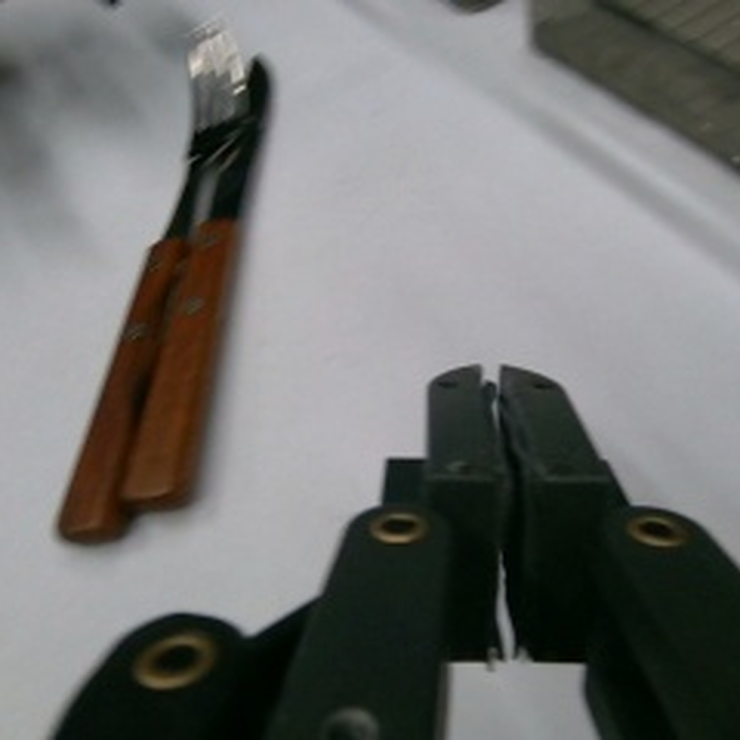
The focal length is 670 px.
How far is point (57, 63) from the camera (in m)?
0.310
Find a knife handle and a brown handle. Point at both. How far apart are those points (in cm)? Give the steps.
Knife handle: pixel (94, 516), depth ≈ 16.2 cm
Brown handle: pixel (171, 433), depth ≈ 17.0 cm
Difference in the image plane ≈ 2.5 cm
Depth difference = 17.0 - 16.2 = 0.8 cm
Straight-line distance = √(difference in the image plane² + depth difference²) = √(2.5² + 0.8²) = 2.6 cm
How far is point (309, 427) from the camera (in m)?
0.179
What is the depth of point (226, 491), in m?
0.172
